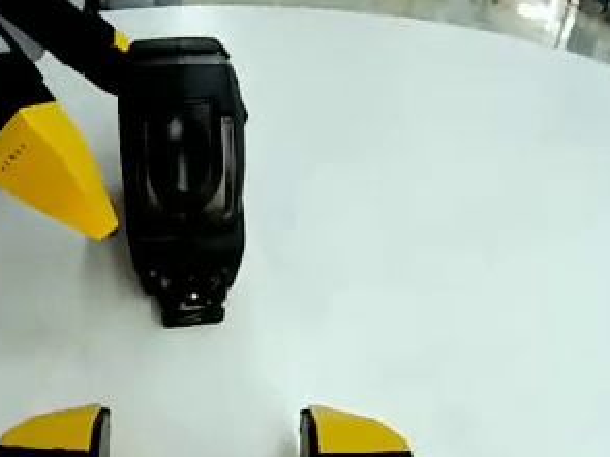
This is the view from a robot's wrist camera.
[request] Camera distance of the spot at pixel (563, 96)? No need to be exact.
[reply] 449 millimeters.
[request] what is distance of the spot at pixel (174, 391) to the camera
No need to be exact.
[reply] 143 millimeters.
[request] The spot at pixel (532, 19) closer than the spot at pixel (114, 447)? (yes/no)
[reply] No.
[request] Which is more close to camera, the spot at pixel (149, 127) or the spot at pixel (21, 276)?
[reply] The spot at pixel (149, 127).
